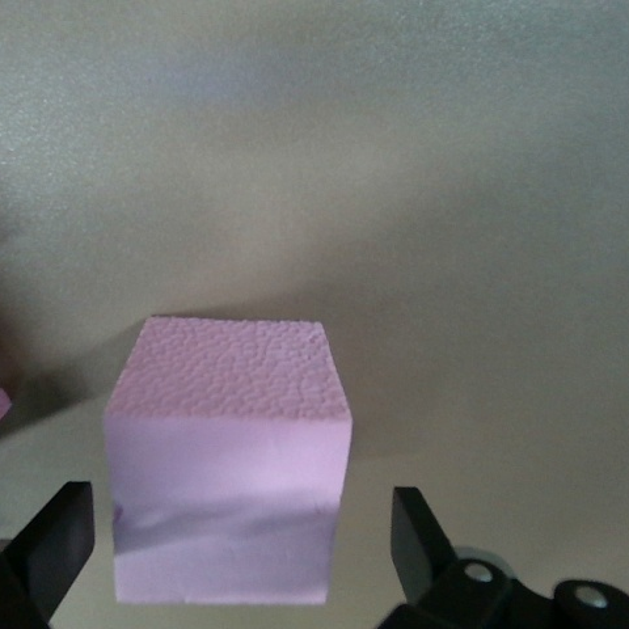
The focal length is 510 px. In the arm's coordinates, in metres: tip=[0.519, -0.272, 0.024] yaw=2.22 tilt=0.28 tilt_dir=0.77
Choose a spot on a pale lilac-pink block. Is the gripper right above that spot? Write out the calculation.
Pale lilac-pink block: at (228, 425)
Where the gripper would land: (243, 512)
Offset right in the picture ≈ -0.002 m
Offset up in the picture ≈ 0.049 m
Picture right, in the arm's axes = (cos(yaw), sin(yaw)) = (cos(2.22), sin(2.22)) = (-0.605, 0.797)
Picture up, in the arm's axes = (-sin(yaw), cos(yaw)) = (-0.797, -0.605)
Move = offset right × picture right + offset up × picture up = -0.002 × (-0.605, 0.797) + 0.049 × (-0.797, -0.605) = (-0.038, -0.031) m
Goal = tip + move = (0.519, -0.272) + (-0.038, -0.031) = (0.481, -0.303) m
Length of the move = √((-0.038)² + (-0.031)²) = 0.049 m
Lined up (within 0.02 m)? 0.049 ≥ 0.02, so no
